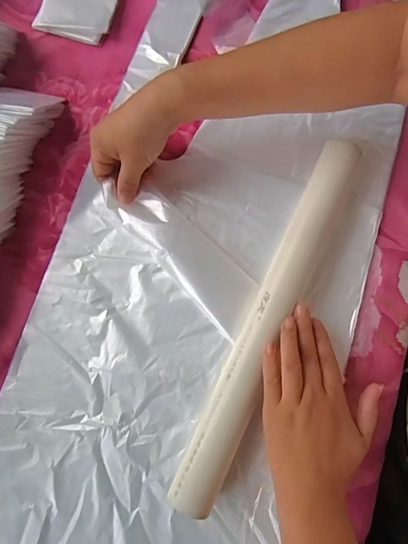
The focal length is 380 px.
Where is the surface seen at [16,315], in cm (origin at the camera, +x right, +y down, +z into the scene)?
(-18.6, 4.2, 39.7)

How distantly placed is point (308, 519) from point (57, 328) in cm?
27.6

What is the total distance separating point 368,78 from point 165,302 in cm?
26.8

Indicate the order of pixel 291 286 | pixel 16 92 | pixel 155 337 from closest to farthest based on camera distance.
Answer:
1. pixel 291 286
2. pixel 155 337
3. pixel 16 92

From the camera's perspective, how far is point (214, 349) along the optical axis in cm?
36.9

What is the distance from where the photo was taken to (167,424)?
0.364 meters

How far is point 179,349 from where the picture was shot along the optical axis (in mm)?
373

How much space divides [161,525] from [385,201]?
375 millimetres

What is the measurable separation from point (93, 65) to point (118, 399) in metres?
0.368

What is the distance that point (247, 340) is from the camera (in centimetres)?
33.3

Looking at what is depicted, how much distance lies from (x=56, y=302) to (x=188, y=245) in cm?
14.4

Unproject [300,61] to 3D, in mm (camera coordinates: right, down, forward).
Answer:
(77, -166, 282)

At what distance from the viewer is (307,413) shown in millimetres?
298

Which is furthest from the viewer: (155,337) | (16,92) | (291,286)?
(16,92)

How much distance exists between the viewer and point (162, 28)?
425 millimetres

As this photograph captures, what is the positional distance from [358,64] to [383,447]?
13.23 inches

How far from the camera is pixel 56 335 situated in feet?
1.269

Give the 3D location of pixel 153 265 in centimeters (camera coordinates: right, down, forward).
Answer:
(-5.0, -0.8, 39.0)

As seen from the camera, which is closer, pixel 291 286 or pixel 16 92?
pixel 291 286

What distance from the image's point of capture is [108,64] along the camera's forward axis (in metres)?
0.432

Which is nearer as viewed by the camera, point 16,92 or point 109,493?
point 109,493

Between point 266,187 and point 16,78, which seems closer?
point 266,187

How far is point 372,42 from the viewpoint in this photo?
26.2 cm
